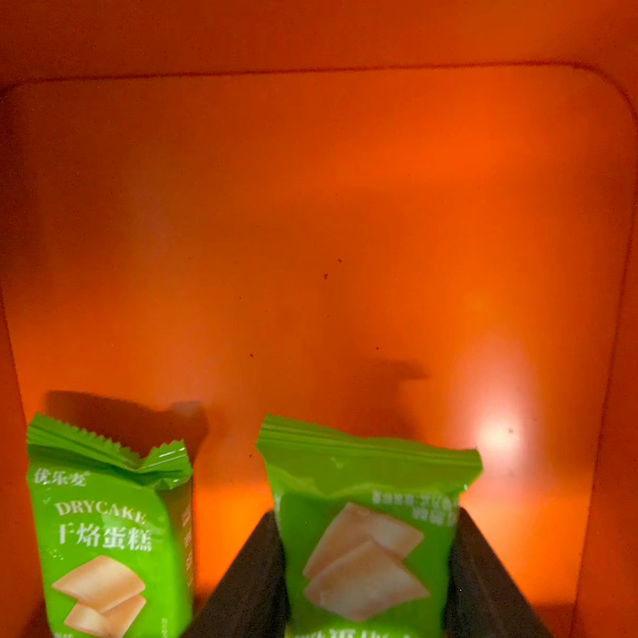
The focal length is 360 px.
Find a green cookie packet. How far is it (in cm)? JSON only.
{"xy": [113, 519], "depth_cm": 10.8}
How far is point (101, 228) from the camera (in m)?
0.11
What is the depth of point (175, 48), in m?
0.08
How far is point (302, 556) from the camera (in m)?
0.08
